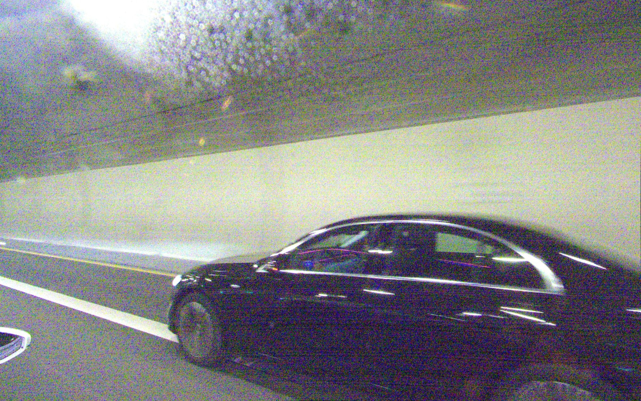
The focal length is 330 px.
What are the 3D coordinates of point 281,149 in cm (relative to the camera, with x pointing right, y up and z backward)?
(-97, 134, -808)

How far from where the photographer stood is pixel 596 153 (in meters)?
5.04

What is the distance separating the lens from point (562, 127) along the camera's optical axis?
518 cm

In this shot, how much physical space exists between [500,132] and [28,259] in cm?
1325

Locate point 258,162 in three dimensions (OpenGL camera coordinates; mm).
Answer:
(-1630, 1112, -8554)

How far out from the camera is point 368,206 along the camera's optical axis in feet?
23.2

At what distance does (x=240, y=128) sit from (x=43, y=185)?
1349 centimetres

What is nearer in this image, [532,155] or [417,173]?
[532,155]

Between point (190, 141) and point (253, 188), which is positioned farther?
point (190, 141)

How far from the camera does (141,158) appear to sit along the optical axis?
36.4 feet

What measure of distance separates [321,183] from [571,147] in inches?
184

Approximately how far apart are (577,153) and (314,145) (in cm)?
485

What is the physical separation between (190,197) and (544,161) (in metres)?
9.12

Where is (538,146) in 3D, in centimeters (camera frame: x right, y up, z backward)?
(358, 96, -539)

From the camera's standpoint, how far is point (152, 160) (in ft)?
35.4

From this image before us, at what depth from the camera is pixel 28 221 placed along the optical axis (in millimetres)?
16839

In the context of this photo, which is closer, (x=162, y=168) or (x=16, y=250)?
(x=162, y=168)

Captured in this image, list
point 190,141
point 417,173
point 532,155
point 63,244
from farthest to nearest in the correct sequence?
point 63,244, point 190,141, point 417,173, point 532,155

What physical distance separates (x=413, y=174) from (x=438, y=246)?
13.9 feet

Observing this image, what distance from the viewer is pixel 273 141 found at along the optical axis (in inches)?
319

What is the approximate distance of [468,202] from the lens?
19.8ft

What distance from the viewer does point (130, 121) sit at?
1036 cm

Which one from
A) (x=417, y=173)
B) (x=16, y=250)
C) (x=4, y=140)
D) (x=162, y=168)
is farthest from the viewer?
(x=4, y=140)
